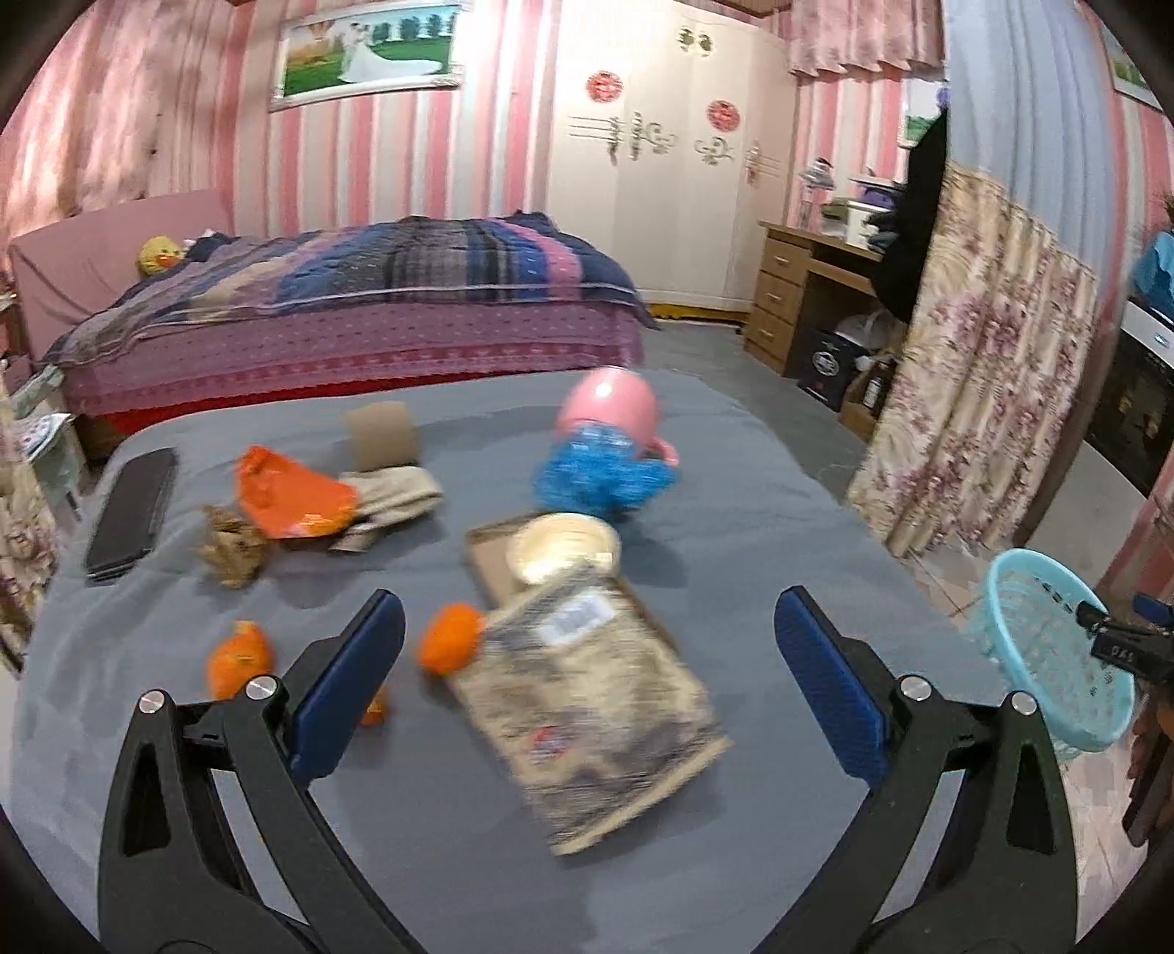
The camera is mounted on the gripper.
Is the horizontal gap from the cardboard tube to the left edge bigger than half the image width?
no
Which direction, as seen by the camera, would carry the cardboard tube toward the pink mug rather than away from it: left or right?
right
